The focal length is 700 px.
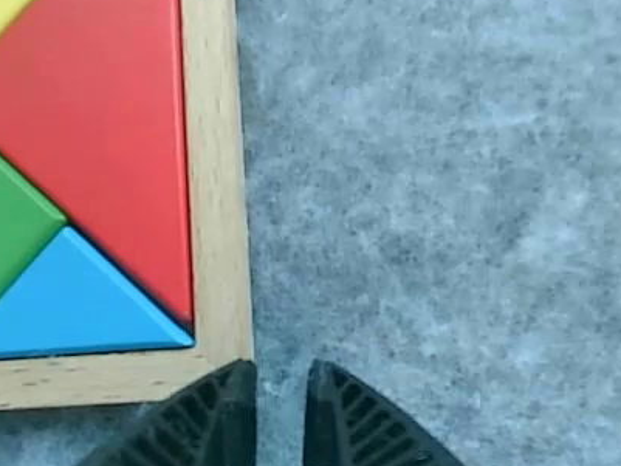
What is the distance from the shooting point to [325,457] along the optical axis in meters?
0.11

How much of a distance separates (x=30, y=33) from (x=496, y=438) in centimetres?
12.4

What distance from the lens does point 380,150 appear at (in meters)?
0.14

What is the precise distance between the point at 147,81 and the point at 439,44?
2.38 inches

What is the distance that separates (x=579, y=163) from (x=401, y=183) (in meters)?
0.04

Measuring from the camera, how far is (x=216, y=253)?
0.14 metres

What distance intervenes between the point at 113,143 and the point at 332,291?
0.05 m

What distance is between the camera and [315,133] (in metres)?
0.15

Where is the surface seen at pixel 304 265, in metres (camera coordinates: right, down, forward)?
(-0.001, 0.007, 0.143)

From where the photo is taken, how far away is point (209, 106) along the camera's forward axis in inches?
5.53

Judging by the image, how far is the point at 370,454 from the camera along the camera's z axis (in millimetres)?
100

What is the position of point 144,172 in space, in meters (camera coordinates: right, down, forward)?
(-0.033, -0.012, 0.139)

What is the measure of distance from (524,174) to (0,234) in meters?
0.10

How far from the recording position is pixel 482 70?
14.5 cm

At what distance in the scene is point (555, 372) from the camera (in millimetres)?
135

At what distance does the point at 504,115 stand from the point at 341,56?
36 mm

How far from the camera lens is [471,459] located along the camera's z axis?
0.13 metres

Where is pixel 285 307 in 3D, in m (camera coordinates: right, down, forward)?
(-0.005, 0.015, 0.142)
